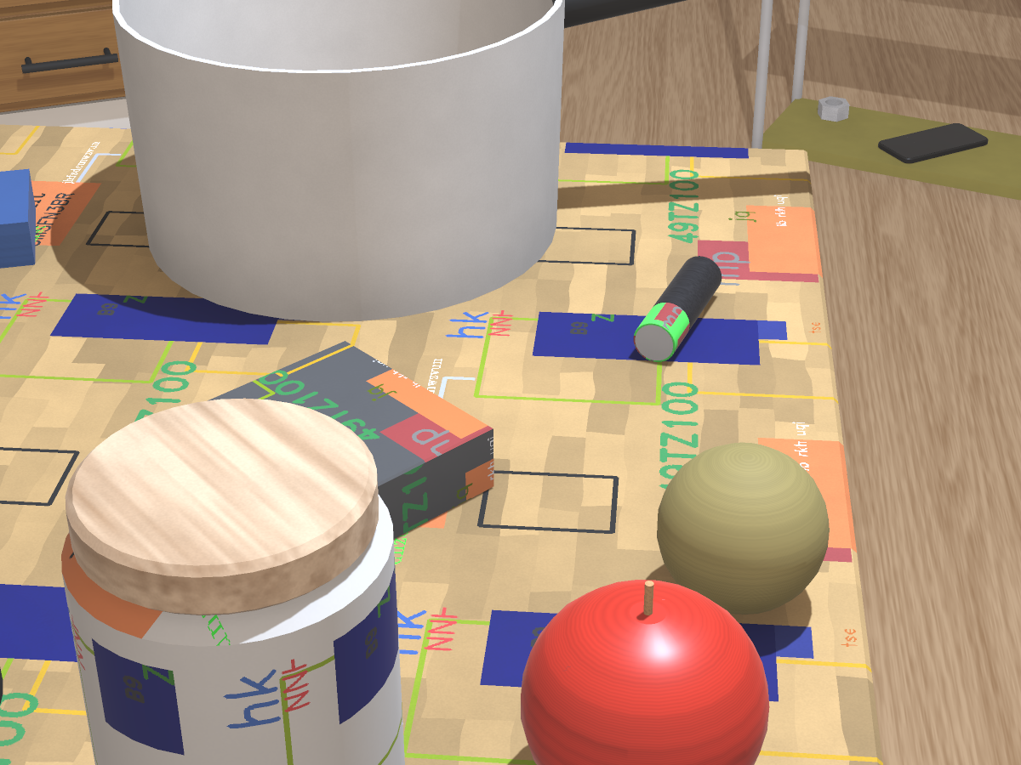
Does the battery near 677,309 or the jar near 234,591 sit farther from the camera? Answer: the battery
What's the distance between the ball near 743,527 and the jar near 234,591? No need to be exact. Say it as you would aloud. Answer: one hundred ninety-eight millimetres
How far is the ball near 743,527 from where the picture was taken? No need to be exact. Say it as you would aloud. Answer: five hundred sixty-one millimetres
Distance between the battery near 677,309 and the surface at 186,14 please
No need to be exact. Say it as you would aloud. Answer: two hundred ninety-one millimetres
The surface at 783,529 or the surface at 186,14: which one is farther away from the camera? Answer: the surface at 186,14
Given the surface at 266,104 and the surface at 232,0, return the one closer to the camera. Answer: the surface at 266,104
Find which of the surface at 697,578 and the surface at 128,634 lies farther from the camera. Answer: the surface at 697,578
